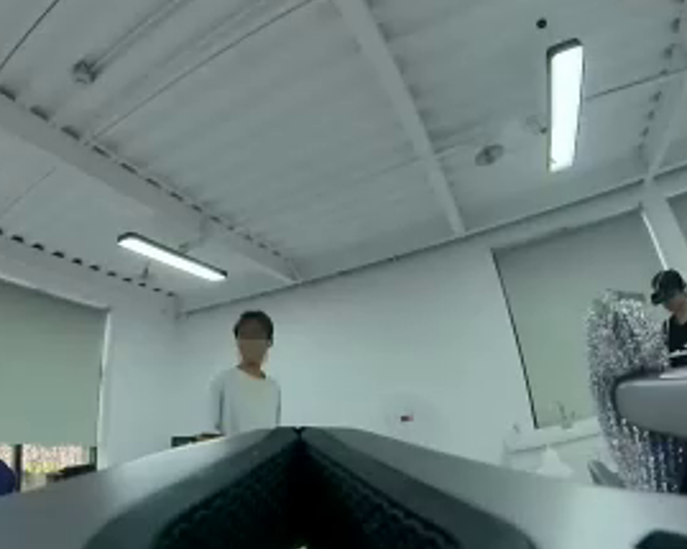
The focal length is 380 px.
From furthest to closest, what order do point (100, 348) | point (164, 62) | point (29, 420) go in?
point (100, 348) → point (29, 420) → point (164, 62)

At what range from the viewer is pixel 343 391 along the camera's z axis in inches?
149.14

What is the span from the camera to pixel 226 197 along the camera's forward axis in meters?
2.854

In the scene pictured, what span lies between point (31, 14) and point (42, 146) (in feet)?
2.632

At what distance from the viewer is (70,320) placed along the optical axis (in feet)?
11.826

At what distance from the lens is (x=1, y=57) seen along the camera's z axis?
130.3cm

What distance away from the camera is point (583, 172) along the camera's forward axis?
318.7cm

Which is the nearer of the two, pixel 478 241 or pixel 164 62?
pixel 164 62

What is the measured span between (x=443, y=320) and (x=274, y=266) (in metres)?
1.731

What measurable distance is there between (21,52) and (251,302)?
3536 millimetres

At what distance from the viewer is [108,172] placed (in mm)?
2170

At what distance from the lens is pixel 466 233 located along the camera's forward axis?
3552 millimetres

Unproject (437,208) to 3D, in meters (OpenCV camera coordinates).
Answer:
(0.869, -0.598, 3.455)

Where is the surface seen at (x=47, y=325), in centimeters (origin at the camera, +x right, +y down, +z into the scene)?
(-306.8, 60.0, 335.5)

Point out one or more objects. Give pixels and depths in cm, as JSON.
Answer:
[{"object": "white shirt", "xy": [251, 381], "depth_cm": 184.8}]

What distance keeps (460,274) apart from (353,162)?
1.644m

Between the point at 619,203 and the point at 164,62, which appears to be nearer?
the point at 164,62

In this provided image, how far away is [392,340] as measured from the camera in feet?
12.263
